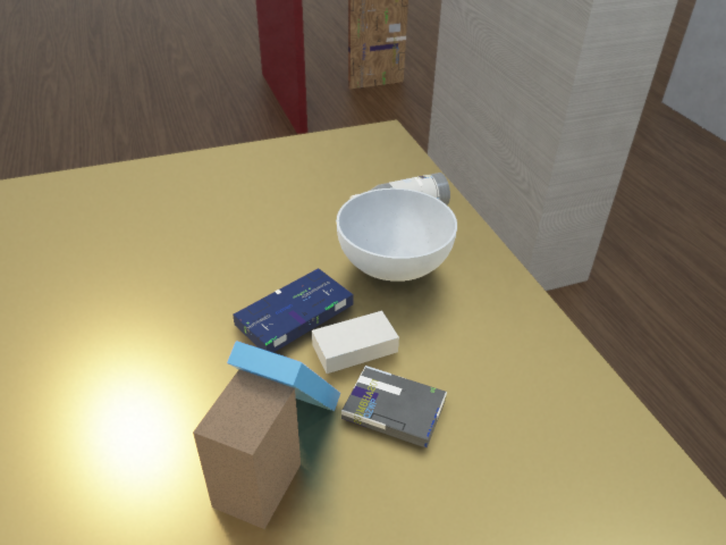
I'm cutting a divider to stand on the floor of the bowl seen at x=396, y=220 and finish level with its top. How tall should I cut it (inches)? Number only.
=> 2.3
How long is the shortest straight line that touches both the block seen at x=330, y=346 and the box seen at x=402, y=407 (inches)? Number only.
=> 0.5
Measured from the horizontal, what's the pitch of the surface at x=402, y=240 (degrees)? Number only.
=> 35
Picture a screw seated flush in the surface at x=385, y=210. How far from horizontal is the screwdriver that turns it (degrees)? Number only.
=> 22
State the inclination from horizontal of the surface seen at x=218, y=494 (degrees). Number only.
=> 90
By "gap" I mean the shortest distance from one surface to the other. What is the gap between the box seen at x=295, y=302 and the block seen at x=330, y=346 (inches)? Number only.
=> 0.7
